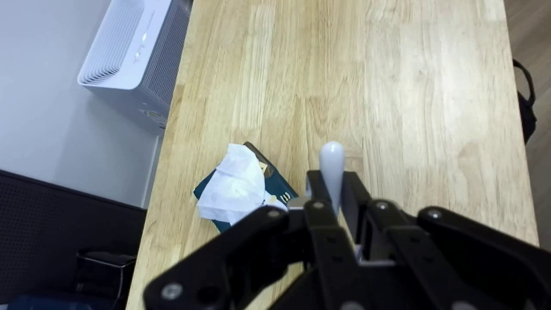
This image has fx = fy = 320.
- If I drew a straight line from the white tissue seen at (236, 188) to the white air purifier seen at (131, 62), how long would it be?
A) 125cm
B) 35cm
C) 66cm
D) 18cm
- C
